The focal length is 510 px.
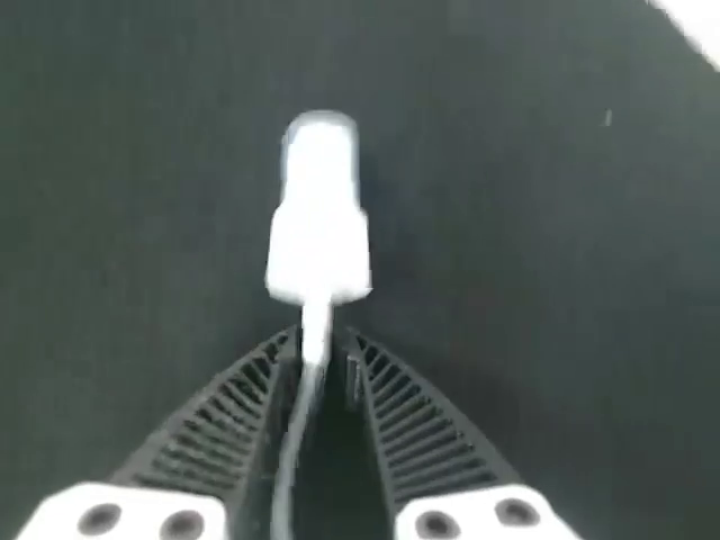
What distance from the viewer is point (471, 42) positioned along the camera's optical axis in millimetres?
155

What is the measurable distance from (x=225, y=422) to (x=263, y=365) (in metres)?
0.019

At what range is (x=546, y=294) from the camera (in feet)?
0.468

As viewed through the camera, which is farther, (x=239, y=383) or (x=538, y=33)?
(x=538, y=33)

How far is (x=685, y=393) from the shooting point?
14.0 cm

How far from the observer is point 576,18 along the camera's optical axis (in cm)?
16.0

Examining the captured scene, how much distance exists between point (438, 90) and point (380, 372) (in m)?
0.087

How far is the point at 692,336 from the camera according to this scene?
144mm

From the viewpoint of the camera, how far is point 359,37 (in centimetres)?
15.1

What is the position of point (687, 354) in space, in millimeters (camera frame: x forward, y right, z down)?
(143, 93, 25)

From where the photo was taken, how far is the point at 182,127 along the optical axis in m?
0.142

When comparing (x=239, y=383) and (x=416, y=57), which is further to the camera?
(x=416, y=57)

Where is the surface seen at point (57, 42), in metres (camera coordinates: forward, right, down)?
(0.142, -0.082, -0.062)

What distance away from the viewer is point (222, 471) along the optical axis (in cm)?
8.7

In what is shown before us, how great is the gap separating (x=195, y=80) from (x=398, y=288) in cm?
8.2

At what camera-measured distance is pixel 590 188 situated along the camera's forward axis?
0.492ft

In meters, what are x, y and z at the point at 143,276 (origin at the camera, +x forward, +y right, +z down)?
(0.133, -0.055, 0.003)

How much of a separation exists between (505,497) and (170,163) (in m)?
0.114

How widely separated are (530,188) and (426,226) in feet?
0.109

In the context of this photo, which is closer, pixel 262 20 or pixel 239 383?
pixel 239 383

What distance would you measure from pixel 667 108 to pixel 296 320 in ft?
0.427
